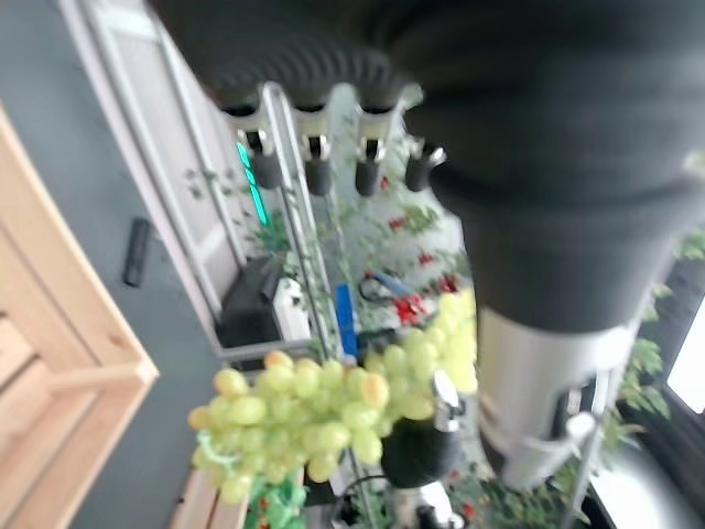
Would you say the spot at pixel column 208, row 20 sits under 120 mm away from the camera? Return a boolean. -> true
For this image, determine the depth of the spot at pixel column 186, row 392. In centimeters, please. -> roughly 77.7 cm
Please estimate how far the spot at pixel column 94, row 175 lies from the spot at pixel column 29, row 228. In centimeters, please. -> roughly 33.5 cm
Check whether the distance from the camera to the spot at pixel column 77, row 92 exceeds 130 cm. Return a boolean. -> false
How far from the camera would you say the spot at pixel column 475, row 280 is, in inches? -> roughly 3.2 in
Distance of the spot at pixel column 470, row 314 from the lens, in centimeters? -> roughly 31.0 cm
